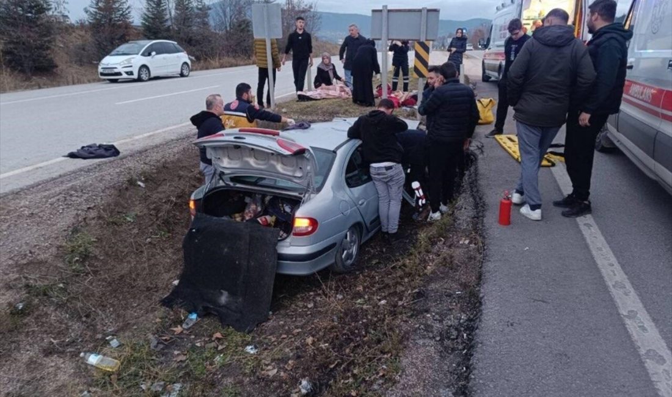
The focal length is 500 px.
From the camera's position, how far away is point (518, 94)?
501 cm

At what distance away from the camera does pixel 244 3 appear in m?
39.5

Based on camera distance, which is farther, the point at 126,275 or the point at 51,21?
the point at 51,21

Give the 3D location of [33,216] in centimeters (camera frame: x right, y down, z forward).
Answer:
(-350, 21, 584)

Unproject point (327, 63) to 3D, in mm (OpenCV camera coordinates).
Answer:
(-243, -3714, 13836)

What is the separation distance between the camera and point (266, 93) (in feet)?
49.8

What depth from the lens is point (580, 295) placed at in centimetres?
390

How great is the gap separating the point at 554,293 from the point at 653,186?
3.27 metres

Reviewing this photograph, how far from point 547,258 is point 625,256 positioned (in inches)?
27.9

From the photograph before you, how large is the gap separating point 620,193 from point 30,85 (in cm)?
2146

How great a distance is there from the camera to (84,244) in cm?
551

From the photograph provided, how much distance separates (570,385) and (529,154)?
2.80m

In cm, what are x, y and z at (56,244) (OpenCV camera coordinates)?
(-301, 49, 542)

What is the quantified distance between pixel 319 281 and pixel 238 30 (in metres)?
34.7

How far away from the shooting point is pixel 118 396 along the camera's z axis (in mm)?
3834

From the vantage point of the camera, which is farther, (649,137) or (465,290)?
(649,137)

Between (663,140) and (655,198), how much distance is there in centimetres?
133

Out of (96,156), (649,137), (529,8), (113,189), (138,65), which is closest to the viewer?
(649,137)

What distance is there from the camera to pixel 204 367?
4062 millimetres

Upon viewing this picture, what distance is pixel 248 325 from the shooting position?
14.8 feet

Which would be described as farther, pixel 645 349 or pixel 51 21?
pixel 51 21

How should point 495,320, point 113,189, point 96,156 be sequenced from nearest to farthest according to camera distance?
point 495,320 < point 113,189 < point 96,156

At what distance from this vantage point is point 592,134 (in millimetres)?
5113
